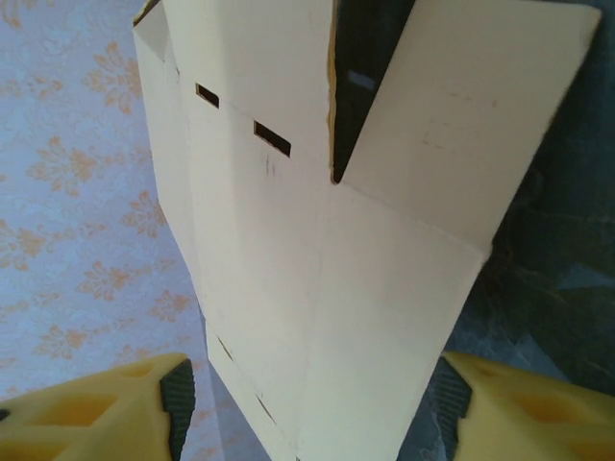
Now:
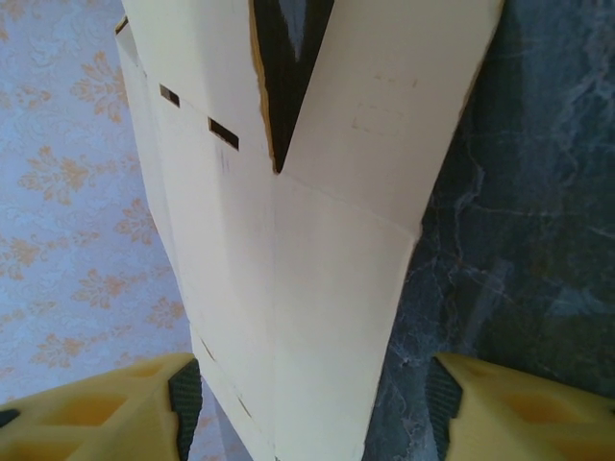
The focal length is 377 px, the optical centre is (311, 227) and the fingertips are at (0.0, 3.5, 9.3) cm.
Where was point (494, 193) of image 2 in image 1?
[552, 198]
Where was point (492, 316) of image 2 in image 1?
[540, 315]
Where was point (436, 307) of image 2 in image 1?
[480, 307]
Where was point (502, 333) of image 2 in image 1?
[549, 332]
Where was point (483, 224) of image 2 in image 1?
[538, 227]
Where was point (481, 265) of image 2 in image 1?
[532, 266]
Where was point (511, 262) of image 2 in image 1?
[565, 264]
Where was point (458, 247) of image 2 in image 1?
[509, 249]
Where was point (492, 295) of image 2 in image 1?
[542, 295]
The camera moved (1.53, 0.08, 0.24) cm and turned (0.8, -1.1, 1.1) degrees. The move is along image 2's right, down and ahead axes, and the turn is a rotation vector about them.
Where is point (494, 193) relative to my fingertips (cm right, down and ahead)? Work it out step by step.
Same point in image 1: (552, 198)
Lens distortion: small
Without the rotation = (552, 198) rotated by (-0.8, 1.1, -1.1) degrees = (561, 198)
Parallax in x = 561 − 494 = 67 px
Pixels from centre = 561 − 311 = 250 px
Depth = (focal length × move right − pixels from centre × move ahead) ÷ parallax = (377 × 1.53 − 250 × 0.24) ÷ 67 = (576.81 − 60) ÷ 67 = 516.81 ÷ 67 = 7.7 cm
Right of the camera = (x − centre x) × depth ÷ focal length = (494 − 311) × 7.7 ÷ 377 = 3.7 cm
Down from the camera = (y − centre y) × depth ÷ focal length = (193 − 227) × 7.7 ÷ 377 = -0.7 cm
Offset = (right, down, depth) − fingertips = (3.7, -0.7, 7.7) − (0.0, 3.5, 9.3) = (3.7, -4.2, -1.6) cm
Between the fingers? no
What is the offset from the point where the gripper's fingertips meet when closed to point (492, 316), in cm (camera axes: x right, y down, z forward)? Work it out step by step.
Same point in image 1: (540, 315)
Lens distortion: small
Without the rotation = (540, 315) rotated by (-0.8, 1.1, -1.1) degrees = (553, 317)
Parallax in x = 553 − 492 = 61 px
Pixels from centre = 553 − 311 = 242 px
Depth = (focal length × move right − pixels from centre × move ahead) ÷ parallax = (377 × 1.53 − 242 × 0.24) ÷ 61 = (576.81 − 58.08) ÷ 61 = 518.73 ÷ 61 = 8.5 cm
Right of the camera = (x − centre x) × depth ÷ focal length = (492 − 311) × 8.5 ÷ 377 = 4.1 cm
Down from the camera = (y − centre y) × depth ÷ focal length = (316 − 227) × 8.5 ÷ 377 = 2.0 cm
Offset = (right, down, depth) − fingertips = (4.1, 2.0, 8.5) − (0.0, 3.5, 9.3) = (4.1, -1.5, -0.8) cm
Between the fingers? maybe
